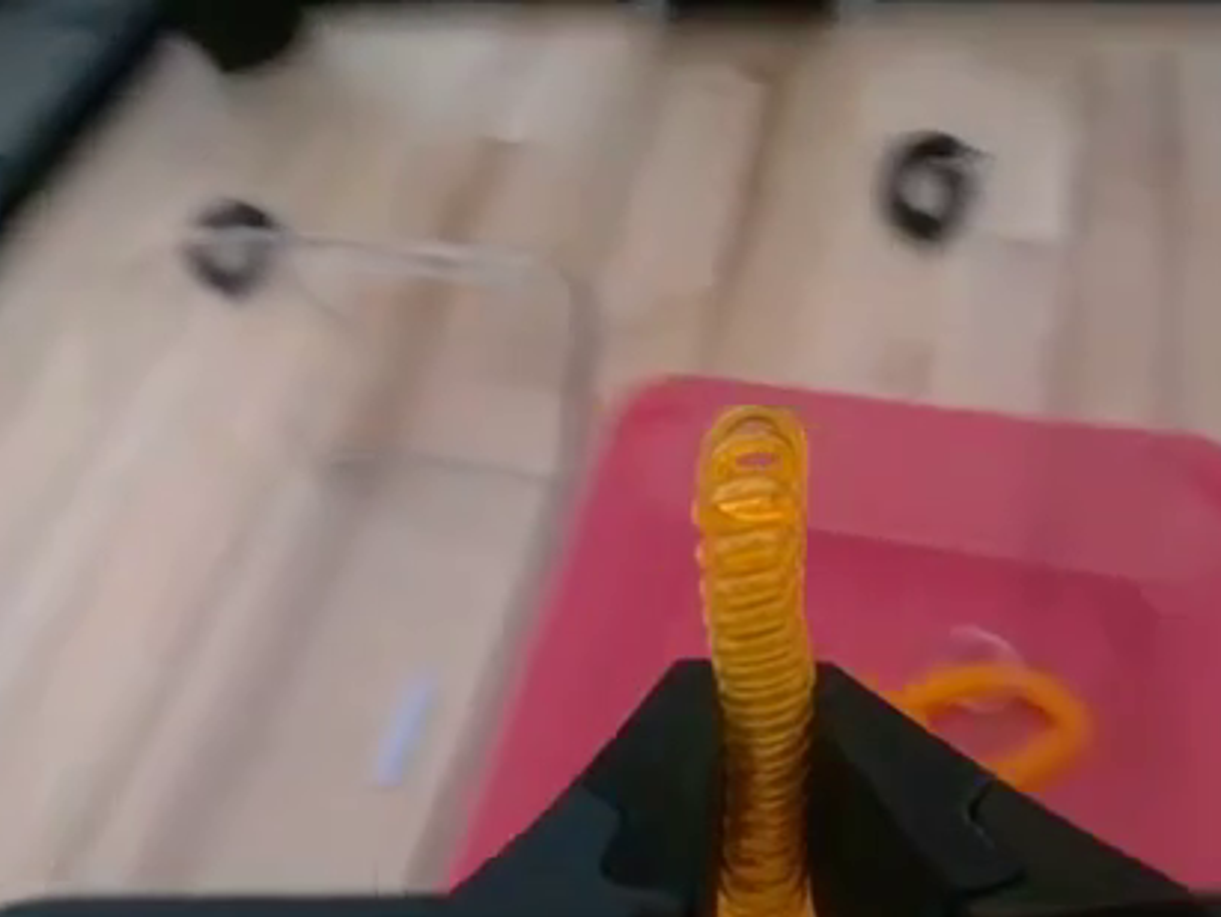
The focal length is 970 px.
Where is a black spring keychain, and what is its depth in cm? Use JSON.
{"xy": [933, 168], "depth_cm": 45.2}
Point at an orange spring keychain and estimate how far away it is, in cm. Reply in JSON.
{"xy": [766, 864], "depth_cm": 9.6}
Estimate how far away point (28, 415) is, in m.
0.45
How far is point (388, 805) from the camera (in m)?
0.33
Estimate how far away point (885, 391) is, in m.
0.39
